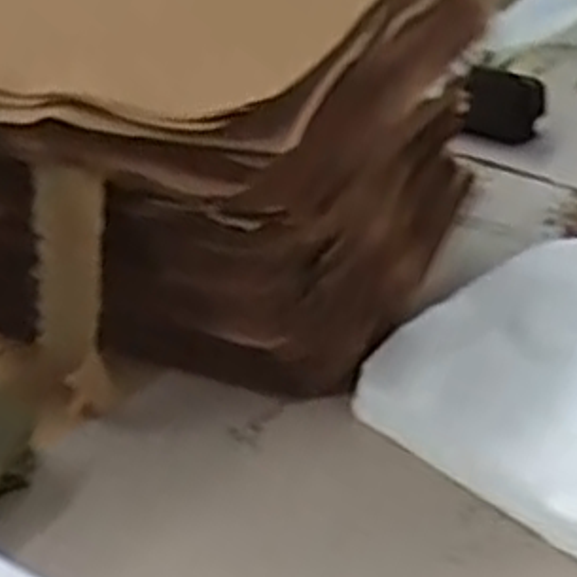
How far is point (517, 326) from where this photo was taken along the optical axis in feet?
1.96

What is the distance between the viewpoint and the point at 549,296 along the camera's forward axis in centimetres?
61.1

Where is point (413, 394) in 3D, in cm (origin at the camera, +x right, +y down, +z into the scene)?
(6.2, 5.2, 57.5)

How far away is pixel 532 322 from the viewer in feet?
1.96

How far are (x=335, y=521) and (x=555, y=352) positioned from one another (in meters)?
0.14

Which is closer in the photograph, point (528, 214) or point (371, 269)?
point (371, 269)

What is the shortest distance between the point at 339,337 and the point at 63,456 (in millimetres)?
149

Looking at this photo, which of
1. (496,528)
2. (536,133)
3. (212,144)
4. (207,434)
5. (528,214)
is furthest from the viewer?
(536,133)

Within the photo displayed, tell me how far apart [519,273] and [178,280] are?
0.19m

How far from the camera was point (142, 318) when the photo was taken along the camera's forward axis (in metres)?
0.60

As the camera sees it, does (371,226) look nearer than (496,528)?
No

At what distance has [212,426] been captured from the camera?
23.82 inches

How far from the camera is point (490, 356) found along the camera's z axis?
58.5 cm

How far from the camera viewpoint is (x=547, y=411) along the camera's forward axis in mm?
571

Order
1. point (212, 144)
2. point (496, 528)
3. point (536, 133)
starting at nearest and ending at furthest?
point (212, 144) < point (496, 528) < point (536, 133)

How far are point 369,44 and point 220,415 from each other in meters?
0.22

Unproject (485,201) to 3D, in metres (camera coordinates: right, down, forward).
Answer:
(0.130, -0.057, 0.766)

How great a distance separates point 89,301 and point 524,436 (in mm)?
218

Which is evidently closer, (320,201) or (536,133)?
(320,201)

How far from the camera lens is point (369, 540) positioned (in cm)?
53.4

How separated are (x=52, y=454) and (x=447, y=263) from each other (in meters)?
0.27

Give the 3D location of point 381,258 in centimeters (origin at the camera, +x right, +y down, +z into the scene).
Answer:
(5.0, -1.6, 62.7)

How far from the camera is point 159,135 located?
1.563 ft
